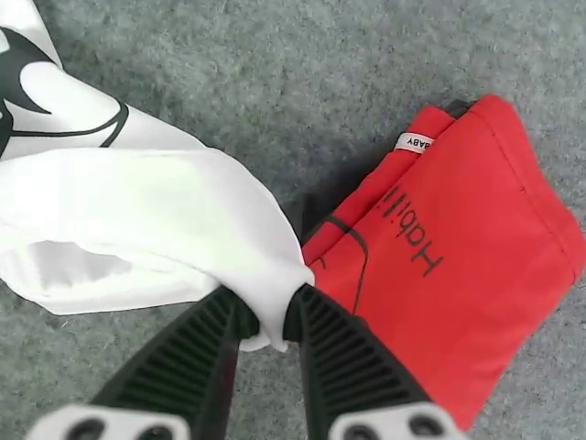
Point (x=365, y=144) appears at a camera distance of 27.2 cm.
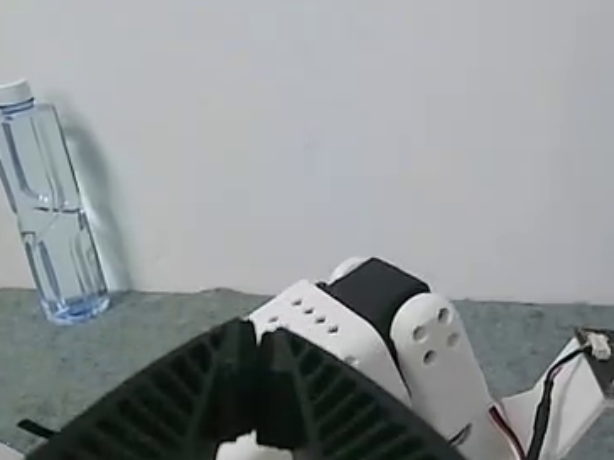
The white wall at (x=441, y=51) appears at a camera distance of 56.7 cm.
